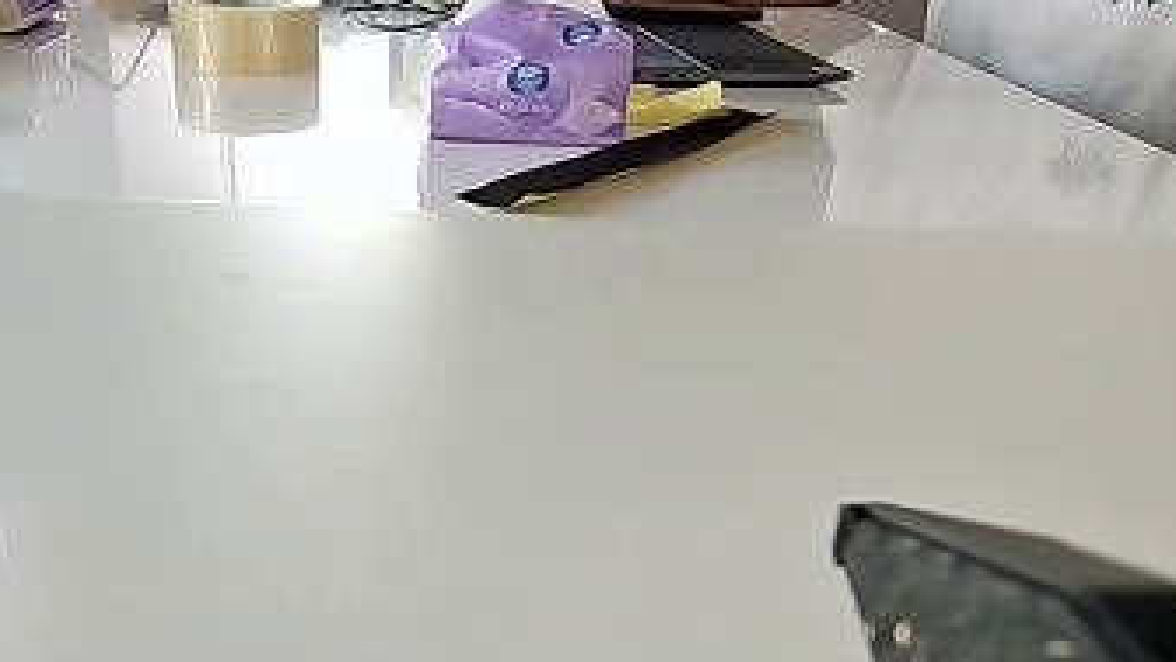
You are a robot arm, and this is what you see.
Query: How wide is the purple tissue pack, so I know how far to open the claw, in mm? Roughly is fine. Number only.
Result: 74
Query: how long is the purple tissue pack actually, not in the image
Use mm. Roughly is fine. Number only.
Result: 106
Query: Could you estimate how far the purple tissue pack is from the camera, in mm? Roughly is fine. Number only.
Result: 579
